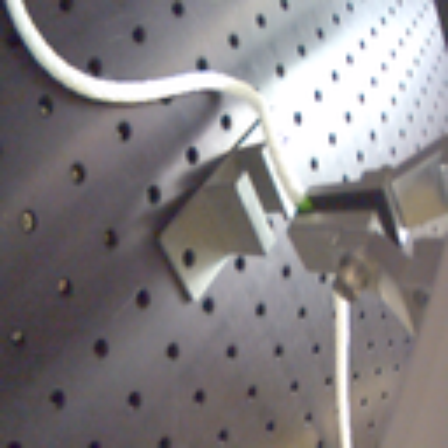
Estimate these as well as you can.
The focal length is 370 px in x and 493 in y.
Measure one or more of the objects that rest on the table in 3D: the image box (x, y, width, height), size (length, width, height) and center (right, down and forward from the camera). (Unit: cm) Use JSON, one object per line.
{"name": "gray metal bracket", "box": [161, 147, 133, 154], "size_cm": [5.2, 3.1, 2.9], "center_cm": [0.2, 0.1, 16.7]}

